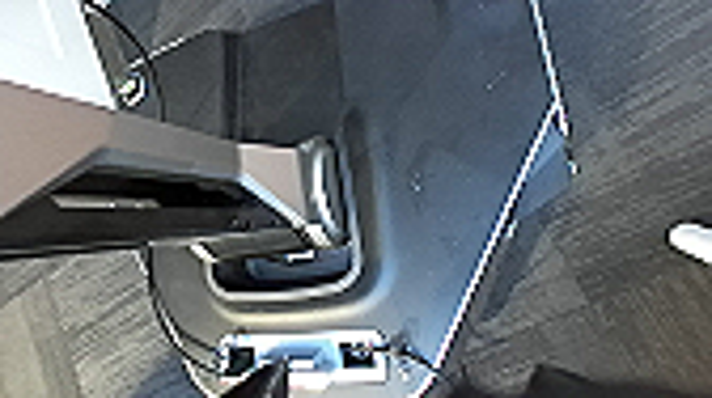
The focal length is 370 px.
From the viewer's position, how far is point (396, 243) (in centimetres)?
41.9

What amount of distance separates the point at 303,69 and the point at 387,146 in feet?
0.656

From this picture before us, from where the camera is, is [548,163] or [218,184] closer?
[218,184]

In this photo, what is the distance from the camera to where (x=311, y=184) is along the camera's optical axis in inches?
14.66

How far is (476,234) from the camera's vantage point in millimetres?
389

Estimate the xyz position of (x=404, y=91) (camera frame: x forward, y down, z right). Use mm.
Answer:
(443, -133, 71)

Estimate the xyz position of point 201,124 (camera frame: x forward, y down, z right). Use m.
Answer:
(0.557, -0.117, -0.218)

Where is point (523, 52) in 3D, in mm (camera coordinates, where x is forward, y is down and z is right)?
(397, -161, 191)

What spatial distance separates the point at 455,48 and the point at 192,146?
12.61 inches

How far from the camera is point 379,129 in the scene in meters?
0.447

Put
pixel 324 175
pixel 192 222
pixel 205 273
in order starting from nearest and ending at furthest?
1. pixel 192 222
2. pixel 324 175
3. pixel 205 273

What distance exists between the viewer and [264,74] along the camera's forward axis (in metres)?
0.571

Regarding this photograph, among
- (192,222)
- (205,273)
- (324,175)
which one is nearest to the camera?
(192,222)

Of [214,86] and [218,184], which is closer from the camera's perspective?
[218,184]

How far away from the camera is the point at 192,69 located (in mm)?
582

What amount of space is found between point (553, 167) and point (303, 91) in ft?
1.117

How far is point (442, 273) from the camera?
39.6cm

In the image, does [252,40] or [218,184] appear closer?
[218,184]

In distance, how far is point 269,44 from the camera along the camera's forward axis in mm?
585

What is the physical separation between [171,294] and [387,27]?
470 mm

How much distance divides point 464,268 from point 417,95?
20.6 cm

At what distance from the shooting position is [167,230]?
0.239 metres
